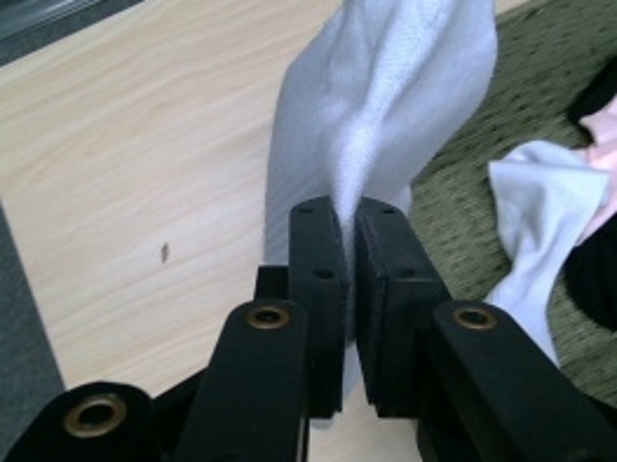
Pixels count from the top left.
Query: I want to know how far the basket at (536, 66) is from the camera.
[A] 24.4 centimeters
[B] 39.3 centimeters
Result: B
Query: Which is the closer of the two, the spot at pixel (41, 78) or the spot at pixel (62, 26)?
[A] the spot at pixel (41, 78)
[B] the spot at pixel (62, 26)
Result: A
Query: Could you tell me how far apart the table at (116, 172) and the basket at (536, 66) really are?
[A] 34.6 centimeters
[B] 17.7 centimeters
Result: A
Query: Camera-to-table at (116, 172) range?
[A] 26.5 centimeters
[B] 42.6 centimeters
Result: B
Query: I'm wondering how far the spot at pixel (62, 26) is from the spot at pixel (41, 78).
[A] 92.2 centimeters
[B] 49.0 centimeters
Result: A
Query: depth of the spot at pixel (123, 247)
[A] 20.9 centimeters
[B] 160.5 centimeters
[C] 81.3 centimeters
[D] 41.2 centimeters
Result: D
